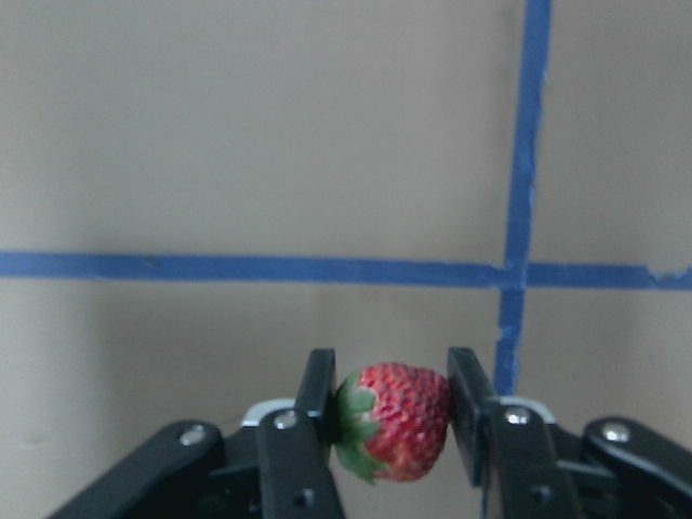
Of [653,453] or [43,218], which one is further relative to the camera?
[43,218]

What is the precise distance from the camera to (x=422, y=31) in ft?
0.582

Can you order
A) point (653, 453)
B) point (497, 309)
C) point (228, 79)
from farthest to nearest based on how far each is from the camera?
point (497, 309), point (228, 79), point (653, 453)

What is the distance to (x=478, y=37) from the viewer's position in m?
0.179

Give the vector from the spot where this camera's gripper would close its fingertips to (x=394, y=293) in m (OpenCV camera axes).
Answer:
(0.004, -0.025, 0.037)

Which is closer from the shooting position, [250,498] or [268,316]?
[250,498]

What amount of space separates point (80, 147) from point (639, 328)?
0.225m

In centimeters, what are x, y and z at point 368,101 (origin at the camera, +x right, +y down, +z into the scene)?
(0.5, -5.6, 18.1)

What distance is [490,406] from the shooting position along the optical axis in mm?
118

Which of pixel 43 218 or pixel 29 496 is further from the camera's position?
pixel 29 496

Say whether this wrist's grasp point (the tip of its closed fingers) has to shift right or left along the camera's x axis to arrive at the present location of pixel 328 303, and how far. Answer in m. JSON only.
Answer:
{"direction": "left", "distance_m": 0.022}

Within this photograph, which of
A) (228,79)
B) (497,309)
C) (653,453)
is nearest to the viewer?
(653,453)

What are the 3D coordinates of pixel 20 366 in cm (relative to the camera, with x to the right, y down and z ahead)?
(-12.8, 4.2, 19.3)

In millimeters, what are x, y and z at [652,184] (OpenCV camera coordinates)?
(114, -28, 193)

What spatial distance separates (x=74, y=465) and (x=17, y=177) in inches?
4.52

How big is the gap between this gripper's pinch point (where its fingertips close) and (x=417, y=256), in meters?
0.054

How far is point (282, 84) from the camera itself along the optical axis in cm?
17.8

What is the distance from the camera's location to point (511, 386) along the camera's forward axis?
0.206 metres

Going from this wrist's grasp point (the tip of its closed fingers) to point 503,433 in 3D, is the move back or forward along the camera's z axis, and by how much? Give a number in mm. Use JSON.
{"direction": "back", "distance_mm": 56}

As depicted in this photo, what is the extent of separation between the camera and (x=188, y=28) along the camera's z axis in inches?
6.81

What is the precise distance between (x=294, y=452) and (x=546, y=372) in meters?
0.141

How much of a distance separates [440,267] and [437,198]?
2.7cm

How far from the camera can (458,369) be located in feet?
0.457

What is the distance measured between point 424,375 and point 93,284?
12.7cm

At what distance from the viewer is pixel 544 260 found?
7.74 inches

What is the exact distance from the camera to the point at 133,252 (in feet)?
0.614

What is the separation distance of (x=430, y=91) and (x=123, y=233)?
123 millimetres
